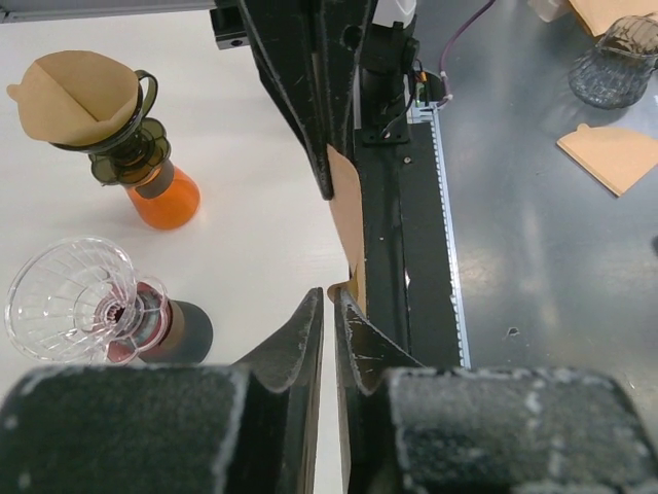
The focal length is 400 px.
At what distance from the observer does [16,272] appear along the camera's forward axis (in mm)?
559

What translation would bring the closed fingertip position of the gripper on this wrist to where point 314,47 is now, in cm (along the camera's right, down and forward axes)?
(-0.6, -9.9, 1.1)

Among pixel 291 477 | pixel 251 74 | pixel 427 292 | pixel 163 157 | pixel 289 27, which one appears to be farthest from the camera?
pixel 251 74

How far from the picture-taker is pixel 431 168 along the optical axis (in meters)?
0.583

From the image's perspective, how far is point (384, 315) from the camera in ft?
1.664

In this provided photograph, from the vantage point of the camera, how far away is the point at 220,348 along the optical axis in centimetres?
50.3

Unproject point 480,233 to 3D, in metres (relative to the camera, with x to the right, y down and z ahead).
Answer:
(0.201, -0.023, 0.543)

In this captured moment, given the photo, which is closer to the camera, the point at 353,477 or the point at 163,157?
the point at 353,477

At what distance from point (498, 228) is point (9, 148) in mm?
765

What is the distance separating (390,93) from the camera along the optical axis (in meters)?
0.595

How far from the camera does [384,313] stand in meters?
0.508

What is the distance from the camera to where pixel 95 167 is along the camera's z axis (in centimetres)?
45.1

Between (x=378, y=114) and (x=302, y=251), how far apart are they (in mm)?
244

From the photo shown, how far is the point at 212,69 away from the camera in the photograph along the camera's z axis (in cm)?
68.2

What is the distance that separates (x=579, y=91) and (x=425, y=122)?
0.786 feet

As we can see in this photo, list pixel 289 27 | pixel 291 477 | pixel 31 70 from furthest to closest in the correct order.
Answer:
1. pixel 31 70
2. pixel 289 27
3. pixel 291 477

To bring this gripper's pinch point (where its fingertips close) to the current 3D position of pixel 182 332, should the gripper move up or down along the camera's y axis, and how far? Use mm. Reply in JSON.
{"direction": "down", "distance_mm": 75}

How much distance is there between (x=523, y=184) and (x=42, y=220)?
70.2cm

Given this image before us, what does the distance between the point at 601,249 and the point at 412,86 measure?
357 mm

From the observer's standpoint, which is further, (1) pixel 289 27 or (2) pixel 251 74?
(2) pixel 251 74

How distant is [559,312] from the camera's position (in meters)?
0.497

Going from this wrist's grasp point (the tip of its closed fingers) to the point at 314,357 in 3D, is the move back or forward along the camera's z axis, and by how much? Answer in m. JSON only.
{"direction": "back", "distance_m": 0.054}

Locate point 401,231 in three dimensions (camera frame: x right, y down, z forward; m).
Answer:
(0.094, -0.026, 0.550)

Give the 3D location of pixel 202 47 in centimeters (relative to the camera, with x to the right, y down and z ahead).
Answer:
(-23.0, -35.6, 70.2)

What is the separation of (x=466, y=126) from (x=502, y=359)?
1.132 feet

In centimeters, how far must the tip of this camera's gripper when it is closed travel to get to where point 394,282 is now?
38.3
